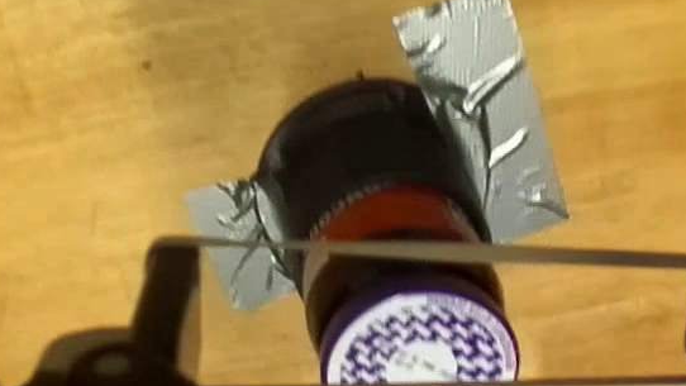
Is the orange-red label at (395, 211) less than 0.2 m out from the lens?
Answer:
no
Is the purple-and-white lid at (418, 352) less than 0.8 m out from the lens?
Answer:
yes
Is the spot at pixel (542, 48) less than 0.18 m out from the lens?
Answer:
no
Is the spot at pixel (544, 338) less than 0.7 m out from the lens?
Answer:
yes
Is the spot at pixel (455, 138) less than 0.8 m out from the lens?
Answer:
yes
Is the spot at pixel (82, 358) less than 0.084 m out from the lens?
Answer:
no
